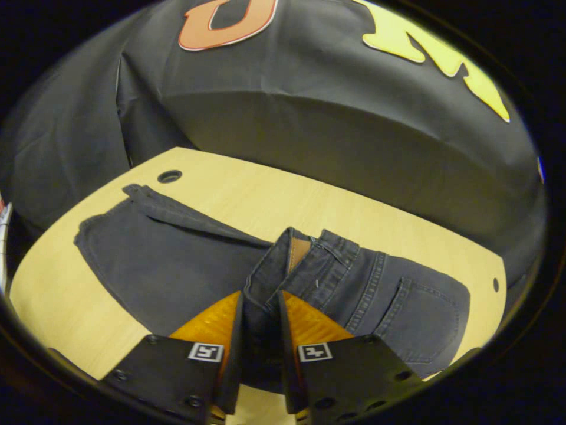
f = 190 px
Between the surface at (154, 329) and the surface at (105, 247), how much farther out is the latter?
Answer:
5.7 centimeters
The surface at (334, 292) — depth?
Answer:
16.9 centimeters
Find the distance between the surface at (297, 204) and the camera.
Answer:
34.9 centimeters
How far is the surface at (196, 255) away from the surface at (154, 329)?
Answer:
11.6 centimeters
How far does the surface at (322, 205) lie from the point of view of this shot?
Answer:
36.1 centimeters
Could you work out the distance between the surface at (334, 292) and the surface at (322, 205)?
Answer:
22.0 centimeters
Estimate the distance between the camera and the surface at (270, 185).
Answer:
38.5 centimeters
